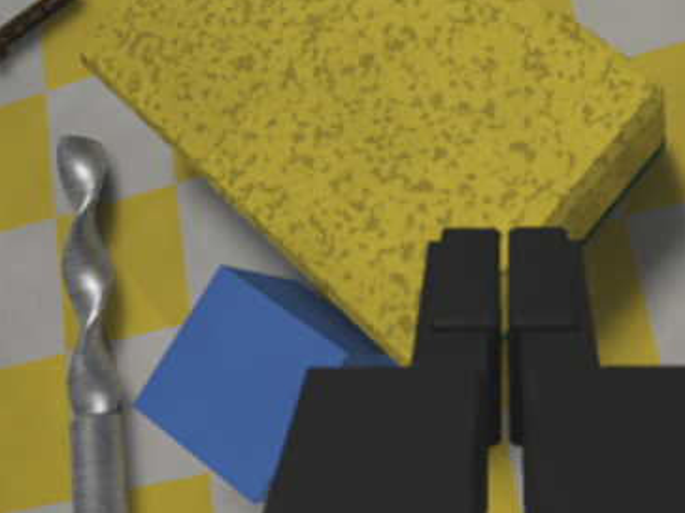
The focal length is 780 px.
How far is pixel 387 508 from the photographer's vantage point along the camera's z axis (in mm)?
72

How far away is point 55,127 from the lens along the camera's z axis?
21.5 cm

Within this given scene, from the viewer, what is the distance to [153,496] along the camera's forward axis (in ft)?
0.620

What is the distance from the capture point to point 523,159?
129 mm

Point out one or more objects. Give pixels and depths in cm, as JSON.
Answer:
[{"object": "block", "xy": [248, 372], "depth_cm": 14.9}, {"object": "bolt", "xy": [21, 23], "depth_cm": 21.7}, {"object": "sponge", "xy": [368, 80], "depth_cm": 14.3}]

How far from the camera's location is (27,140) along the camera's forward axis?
0.218m

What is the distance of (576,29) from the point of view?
12.9 cm
